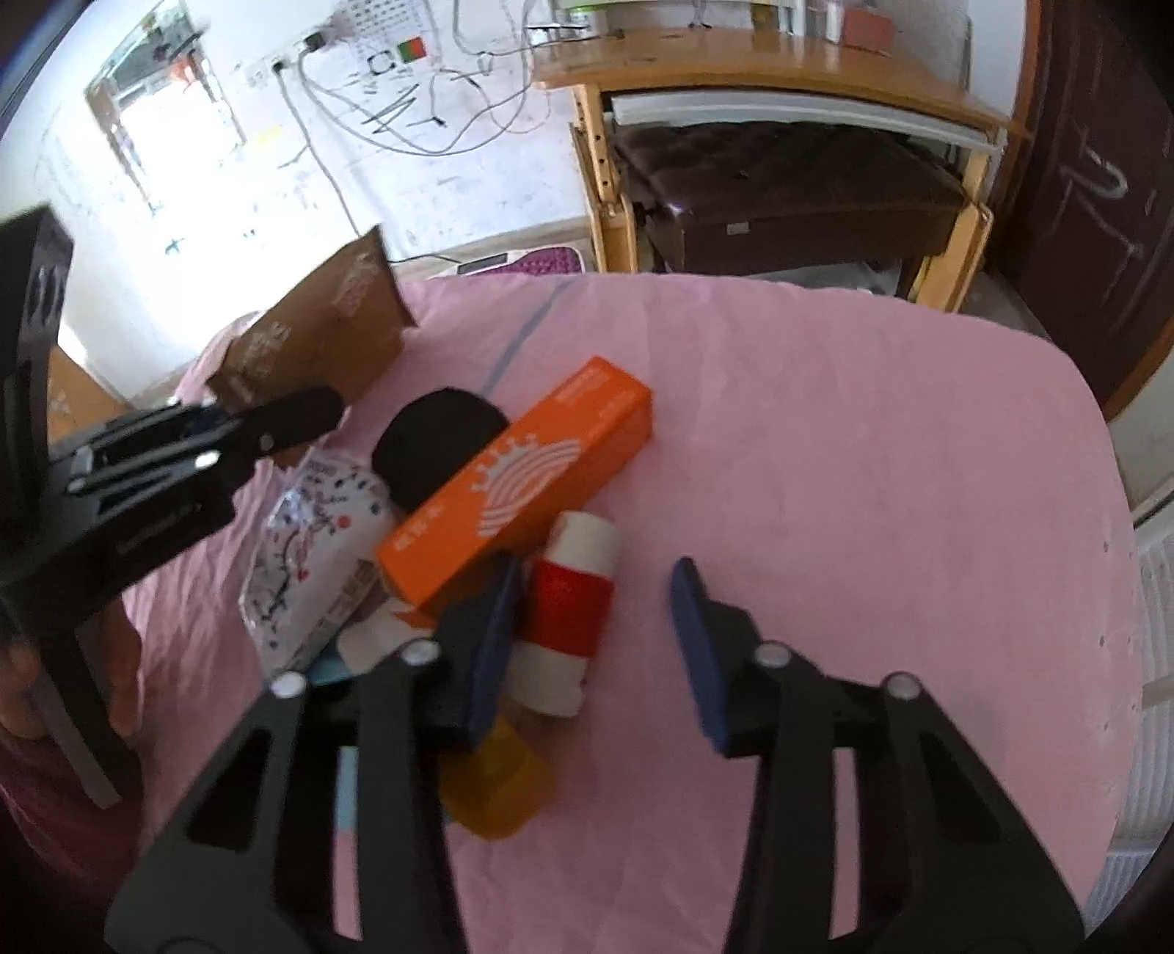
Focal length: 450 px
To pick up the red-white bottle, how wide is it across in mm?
21 mm
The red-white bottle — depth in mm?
106 mm
